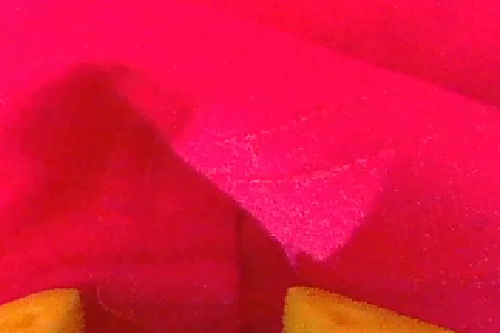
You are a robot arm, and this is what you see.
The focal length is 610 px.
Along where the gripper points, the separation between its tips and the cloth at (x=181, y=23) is 1.2 inches.
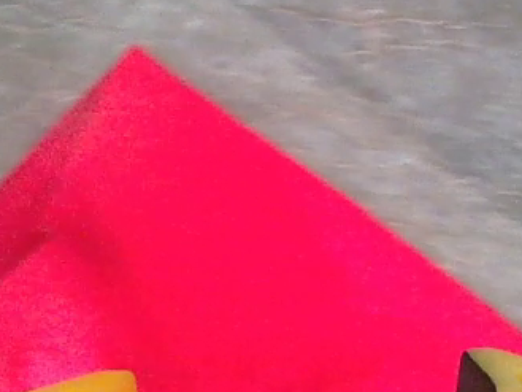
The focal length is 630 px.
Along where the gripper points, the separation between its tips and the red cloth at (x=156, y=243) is 4.2 inches.
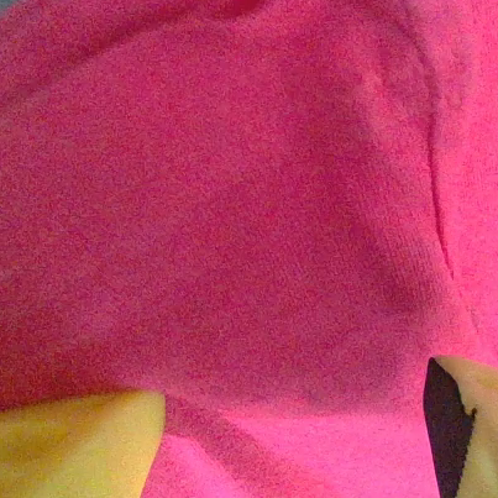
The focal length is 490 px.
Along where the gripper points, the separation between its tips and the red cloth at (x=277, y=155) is 0.3 inches.
